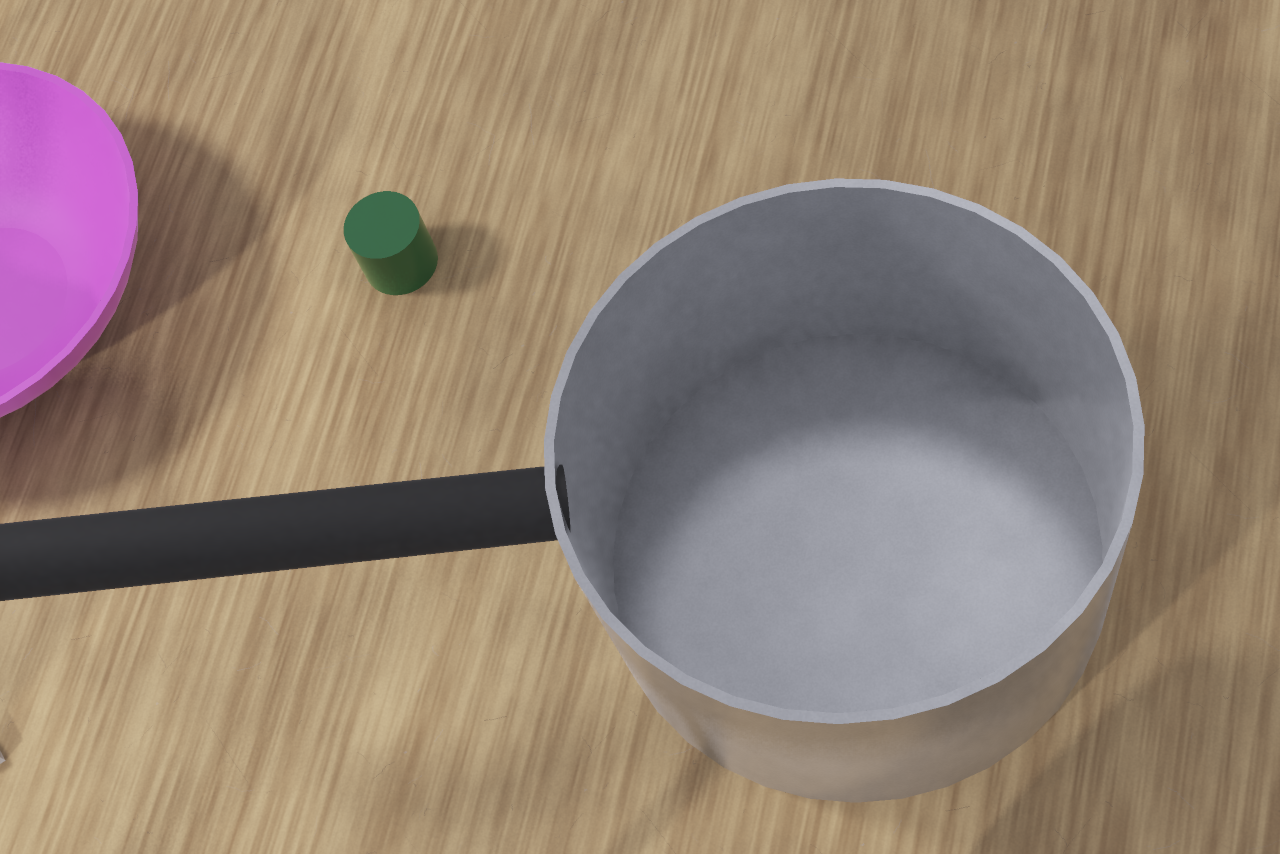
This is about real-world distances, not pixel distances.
From the spot at (886, 598) to the spot at (920, 297) it is 4 inches.
The scene depth at the cylinder at pixel (391, 243) is 27 inches.
The spot at (920, 297) and the spot at (987, 691) differ in depth, and the closer of them is the spot at (987, 691).
The distance from the pot at pixel (775, 489) to the cylinder at pixel (391, 243) is 6 inches.
